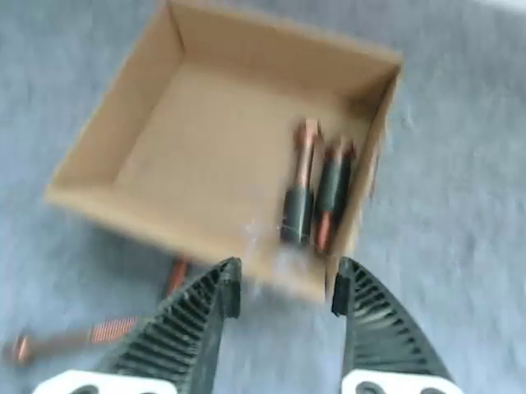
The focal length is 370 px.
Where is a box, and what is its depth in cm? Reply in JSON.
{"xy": [179, 164], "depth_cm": 24.8}
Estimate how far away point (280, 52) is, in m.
0.241
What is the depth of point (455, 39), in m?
0.278
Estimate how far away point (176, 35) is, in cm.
25.6
